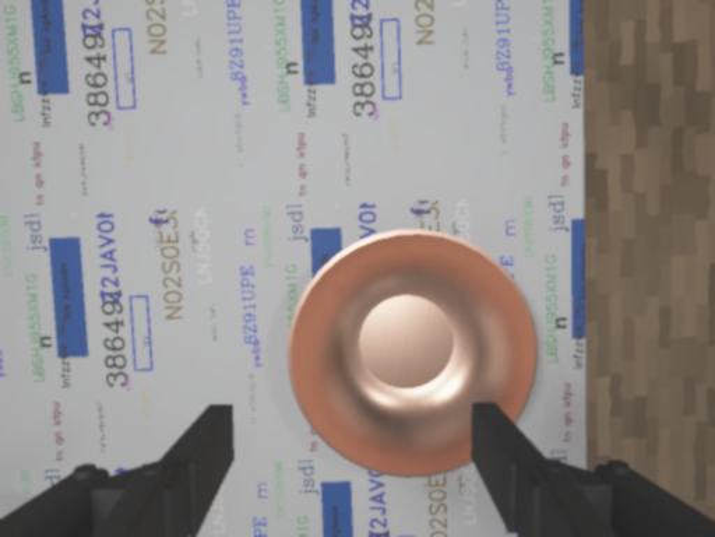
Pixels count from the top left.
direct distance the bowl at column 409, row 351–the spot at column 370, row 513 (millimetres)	146
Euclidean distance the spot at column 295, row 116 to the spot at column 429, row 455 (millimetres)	291
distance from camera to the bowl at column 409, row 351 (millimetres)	438
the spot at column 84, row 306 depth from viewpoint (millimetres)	438
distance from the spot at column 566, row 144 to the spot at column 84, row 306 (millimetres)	421
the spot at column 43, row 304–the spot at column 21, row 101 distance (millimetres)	166
